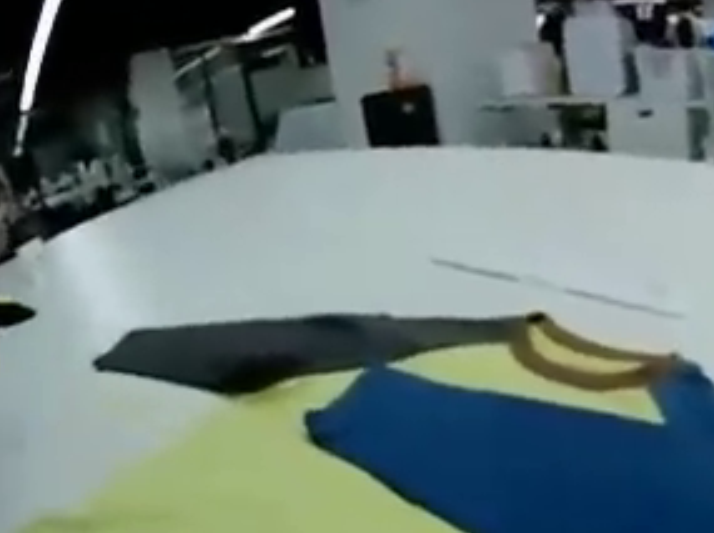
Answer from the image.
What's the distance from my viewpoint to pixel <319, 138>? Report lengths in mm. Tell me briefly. Roughly 2048 millimetres from the viewpoint.
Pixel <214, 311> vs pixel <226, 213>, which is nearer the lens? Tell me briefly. Looks like pixel <214, 311>.
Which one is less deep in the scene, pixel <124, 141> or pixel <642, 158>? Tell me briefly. Pixel <642, 158>, I think.
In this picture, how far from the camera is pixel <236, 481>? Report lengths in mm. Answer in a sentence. It's 313 millimetres away.
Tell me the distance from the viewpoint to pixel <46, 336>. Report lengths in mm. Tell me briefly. Approximately 695 millimetres.
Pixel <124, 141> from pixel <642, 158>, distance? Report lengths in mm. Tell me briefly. roughly 5043 millimetres
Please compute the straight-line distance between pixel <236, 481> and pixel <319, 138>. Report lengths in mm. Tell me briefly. Roughly 1849 millimetres.
